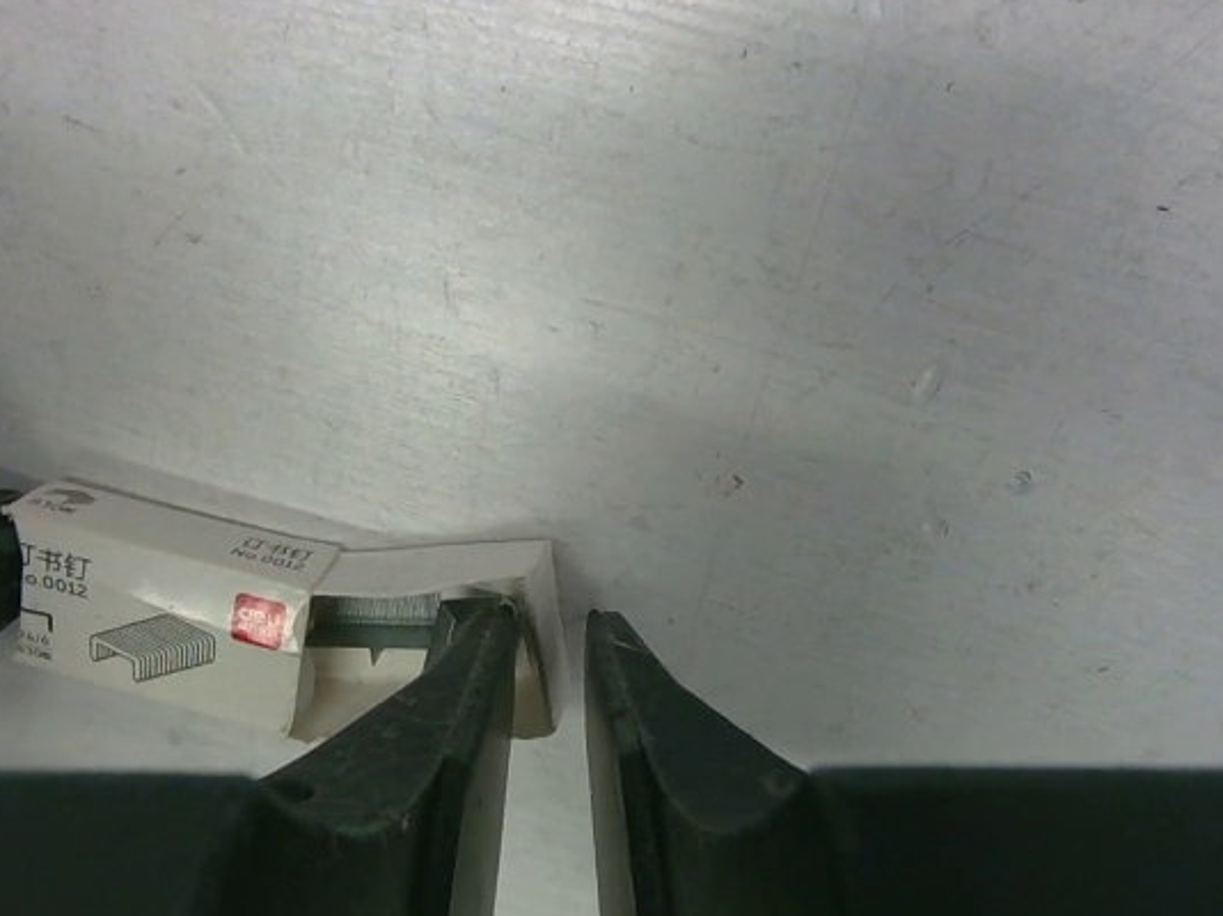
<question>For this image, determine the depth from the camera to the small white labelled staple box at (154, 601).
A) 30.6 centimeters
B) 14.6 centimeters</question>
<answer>B) 14.6 centimeters</answer>
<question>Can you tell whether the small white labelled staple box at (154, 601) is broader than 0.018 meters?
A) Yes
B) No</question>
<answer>A) Yes</answer>
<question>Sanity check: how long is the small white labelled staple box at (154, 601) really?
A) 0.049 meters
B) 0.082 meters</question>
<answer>A) 0.049 meters</answer>
